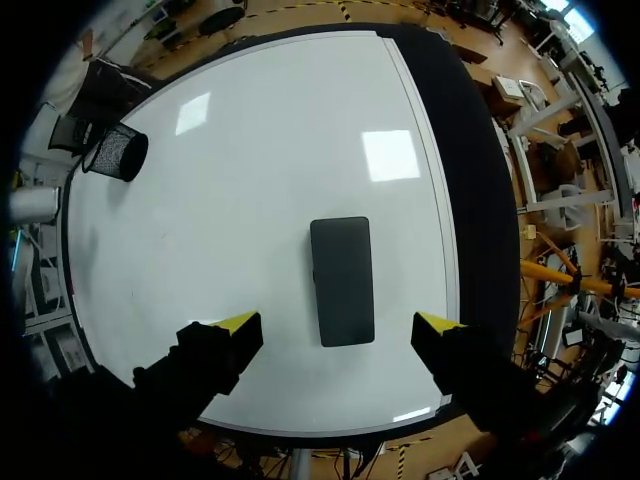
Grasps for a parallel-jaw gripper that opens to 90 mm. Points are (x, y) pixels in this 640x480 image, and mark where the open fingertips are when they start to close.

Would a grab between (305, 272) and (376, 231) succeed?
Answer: Yes

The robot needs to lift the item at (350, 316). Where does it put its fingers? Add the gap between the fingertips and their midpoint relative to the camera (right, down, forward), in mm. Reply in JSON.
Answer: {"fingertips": [[305, 280], [379, 275]], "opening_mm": 70, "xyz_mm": [9, 36, 193]}

